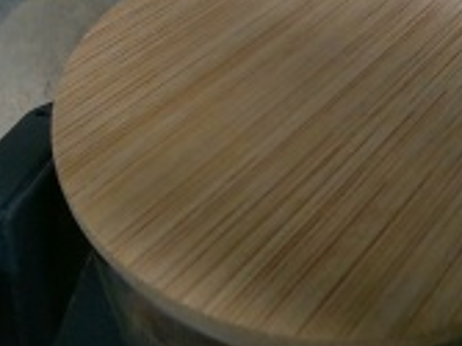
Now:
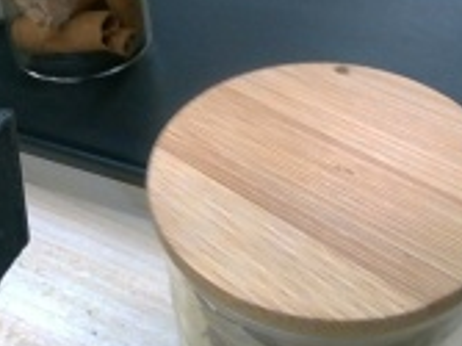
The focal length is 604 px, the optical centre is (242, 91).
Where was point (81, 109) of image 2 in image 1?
out of view
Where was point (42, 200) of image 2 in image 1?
out of view
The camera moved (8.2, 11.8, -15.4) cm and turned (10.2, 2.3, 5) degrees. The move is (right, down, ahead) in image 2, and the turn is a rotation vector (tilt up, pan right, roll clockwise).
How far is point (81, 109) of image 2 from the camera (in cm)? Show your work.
Same point in image 1: out of view, so can't triangulate
Depth ≈ 28.0 cm
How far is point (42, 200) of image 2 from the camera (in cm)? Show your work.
Same point in image 1: out of view, so can't triangulate
Depth ≈ 24.5 cm
